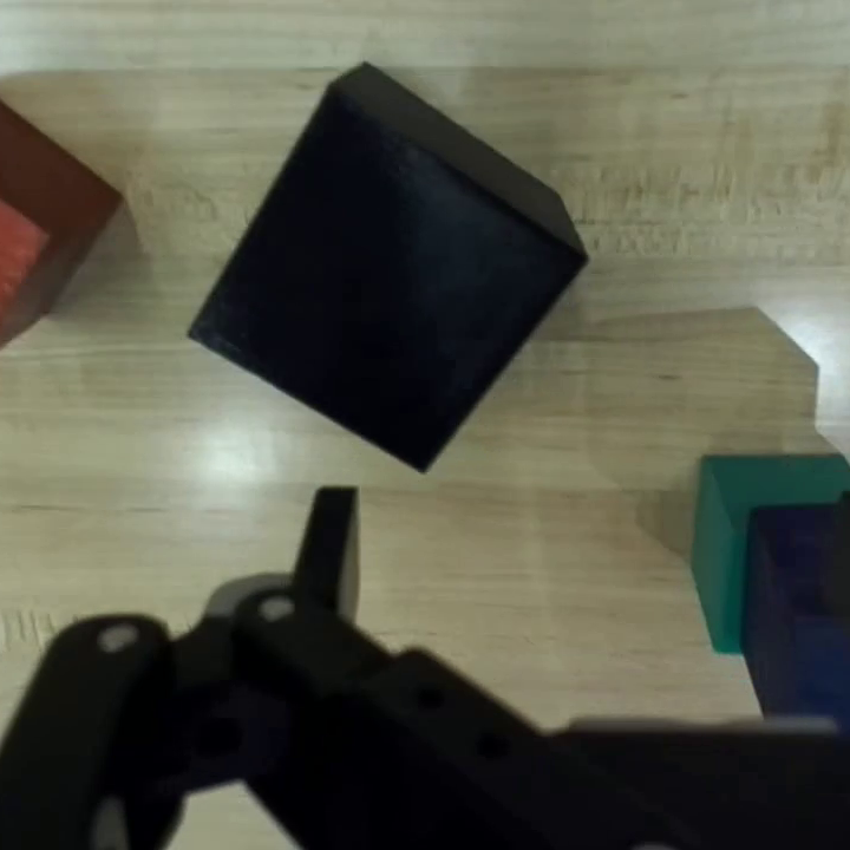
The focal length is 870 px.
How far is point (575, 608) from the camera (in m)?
0.312
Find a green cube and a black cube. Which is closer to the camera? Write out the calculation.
Green cube: pixel (749, 482), depth ~ 26.5 cm
Black cube: pixel (407, 261), depth ~ 18.7 cm
Depths: 18.7 < 26.5
Closer to the camera: black cube
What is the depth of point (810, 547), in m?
0.225
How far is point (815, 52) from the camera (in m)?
0.230
